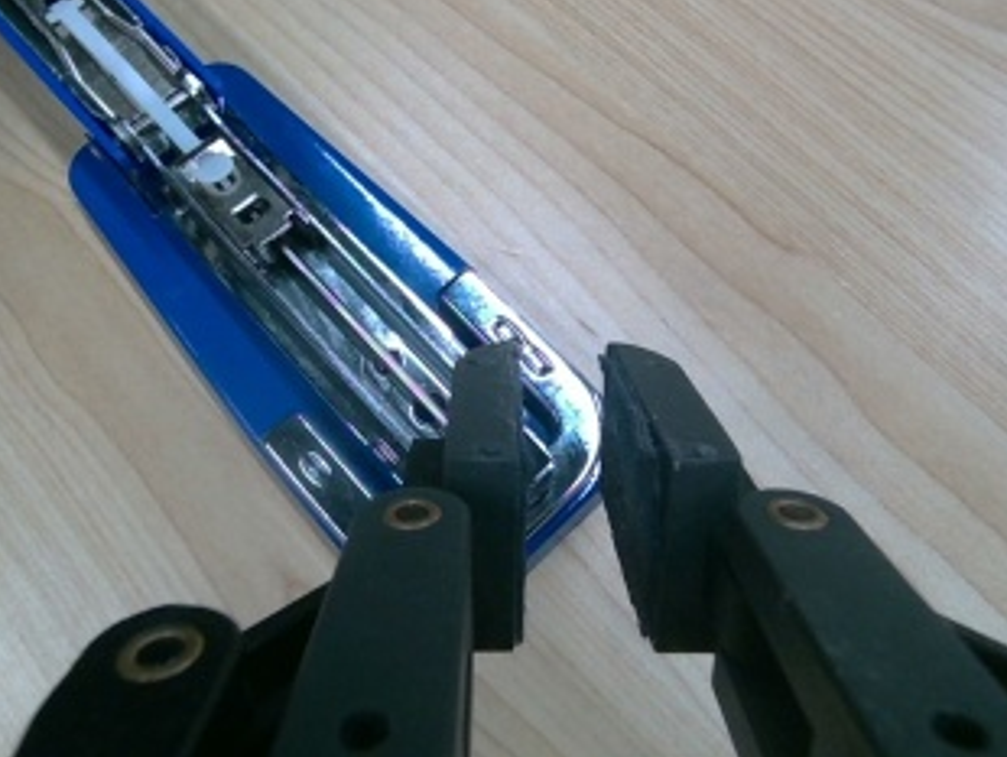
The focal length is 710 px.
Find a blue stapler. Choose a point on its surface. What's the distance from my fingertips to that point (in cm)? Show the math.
Where the fingertips would meet: at (561, 411), depth ≈ 11.2 cm
Blue stapler: at (323, 307), depth ≈ 14.1 cm
Forward = object depth - fingertip depth = 14.1 - 11.2 = 2.9 cm
Right of the fingertips ≈ -4.5 cm
Down from the fingertips ≈ -1.9 cm
Distance = √(forward² + right² + down²) = √(2.9² + (-4.5)² + (-1.9)²) = 5.7 cm
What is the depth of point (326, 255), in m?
0.14
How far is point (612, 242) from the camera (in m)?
0.16
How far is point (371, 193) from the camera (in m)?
0.15
